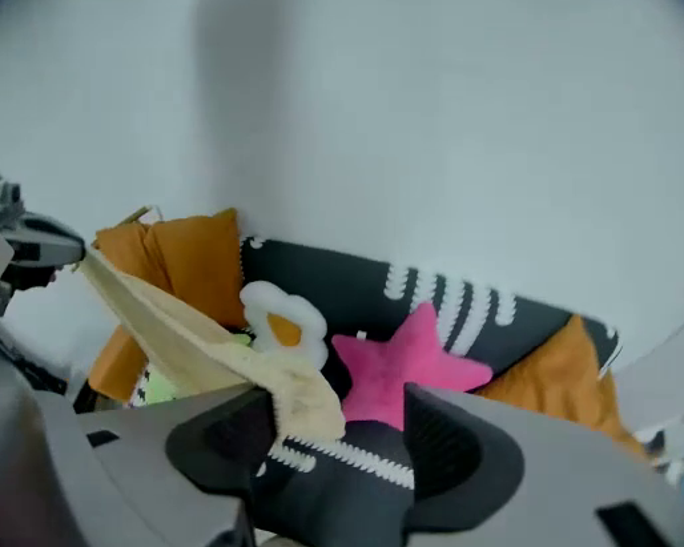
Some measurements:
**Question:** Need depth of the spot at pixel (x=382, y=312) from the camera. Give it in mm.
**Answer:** 482

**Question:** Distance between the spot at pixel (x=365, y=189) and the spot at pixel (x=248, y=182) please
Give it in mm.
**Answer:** 307

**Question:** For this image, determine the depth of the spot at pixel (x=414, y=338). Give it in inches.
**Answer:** 16.2

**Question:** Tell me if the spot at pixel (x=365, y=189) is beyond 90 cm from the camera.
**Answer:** Nope

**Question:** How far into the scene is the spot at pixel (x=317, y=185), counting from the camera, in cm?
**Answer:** 42.4

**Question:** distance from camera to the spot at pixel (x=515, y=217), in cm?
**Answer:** 31.2

